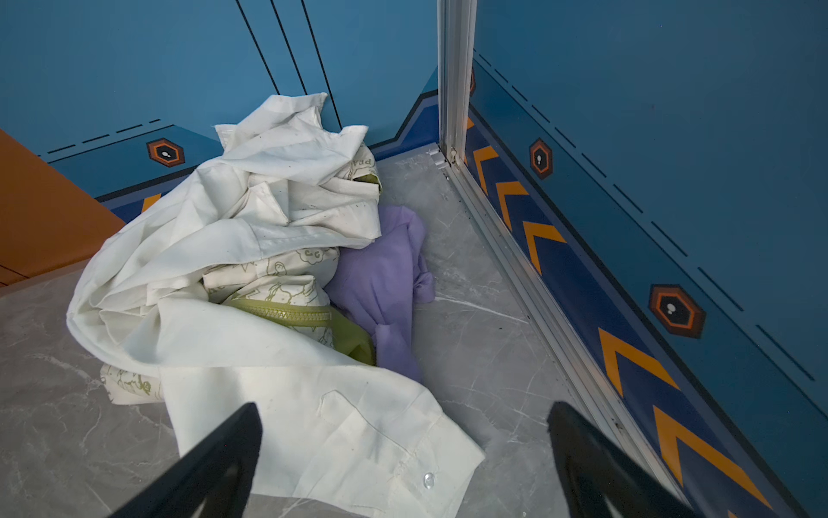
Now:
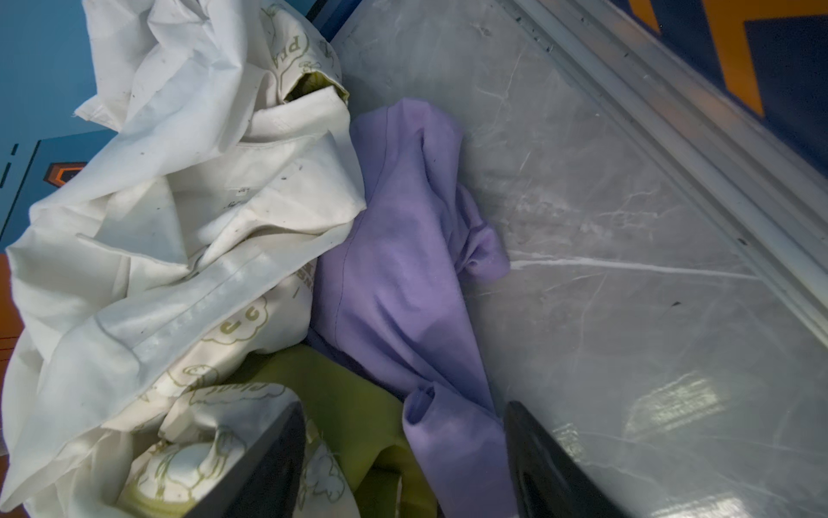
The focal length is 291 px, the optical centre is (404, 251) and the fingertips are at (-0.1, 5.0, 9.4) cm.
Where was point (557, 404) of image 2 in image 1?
[443, 369]
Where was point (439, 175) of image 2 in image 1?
[414, 242]
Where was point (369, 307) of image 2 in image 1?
[366, 283]
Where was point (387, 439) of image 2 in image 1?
[361, 341]
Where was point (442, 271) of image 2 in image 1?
[407, 278]
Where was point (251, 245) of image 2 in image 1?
[320, 228]
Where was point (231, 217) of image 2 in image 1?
[318, 211]
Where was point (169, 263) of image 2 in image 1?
[281, 215]
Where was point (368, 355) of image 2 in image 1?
[356, 309]
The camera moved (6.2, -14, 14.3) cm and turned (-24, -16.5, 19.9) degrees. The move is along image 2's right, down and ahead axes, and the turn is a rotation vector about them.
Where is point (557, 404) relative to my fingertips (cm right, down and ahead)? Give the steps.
Match in image 1: (443, 369)
Lens distortion: small
Corrected for the turn = (443, 369) rotated by (24, 16.5, -19.9) degrees = (547, 212)
Parallax in y = 212 − 404 = -192 px
Pixels from centre = 212 − 251 = -39 px
Depth = (focal length × move down − pixels from centre × move ahead) ÷ parallax = (291 × (-14) − (-39) × 14.3) ÷ (-192) = (-4074 − (-557.7)) ÷ (-192) = -3516.3 ÷ (-192) = 18.3 cm
Right of the camera ≈ 9.6 cm
Down from the camera ≈ 9.1 cm
From the fingertips = (right, down, depth) − fingertips = (9.6, 9.1, 18.3) − (-0.1, 5.0, 9.4) = (9.7, 4.1, 8.9) cm
If I closed now, would that point be between the fingertips? no
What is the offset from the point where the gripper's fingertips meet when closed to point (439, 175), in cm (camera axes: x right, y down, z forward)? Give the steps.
Match in image 1: (414, 242)
Lens distortion: small
Corrected for the turn = (414, 242) rotated by (24, 16.5, -19.9) degrees = (479, 88)
Parallax in y = 88 − 175 = -87 px
Pixels from centre = 88 − 251 = -163 px
Depth = (focal length × move down − pixels from centre × move ahead) ÷ parallax = (291 × (-14) − (-163) × 14.3) ÷ (-87) = (-4074 − (-2330.9)) ÷ (-87) = -1743.1 ÷ (-87) = 20.0 cm
Right of the camera ≈ 2.4 cm
Down from the camera ≈ -4.9 cm
From the fingertips = (right, down, depth) − fingertips = (2.4, -4.9, 20.0) − (-0.1, 5.0, 9.4) = (2.5, -9.9, 10.6) cm
If I closed now, would that point be between the fingertips? no
